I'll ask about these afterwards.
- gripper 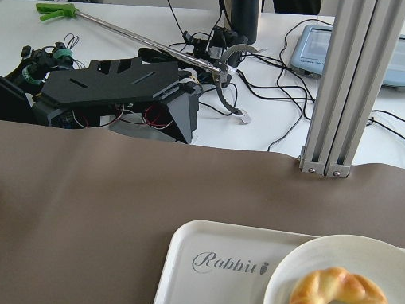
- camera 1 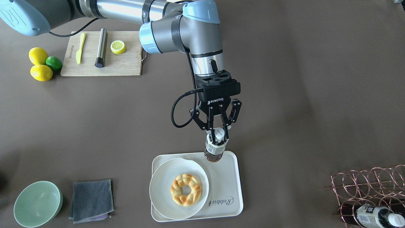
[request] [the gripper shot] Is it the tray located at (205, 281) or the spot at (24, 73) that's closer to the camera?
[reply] the tray located at (205, 281)
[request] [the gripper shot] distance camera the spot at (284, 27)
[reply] 104.4 cm
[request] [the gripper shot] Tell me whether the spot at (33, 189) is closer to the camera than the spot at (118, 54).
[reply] yes
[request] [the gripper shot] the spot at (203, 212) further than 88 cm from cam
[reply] no
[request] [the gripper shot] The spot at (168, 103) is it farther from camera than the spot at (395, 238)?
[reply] yes
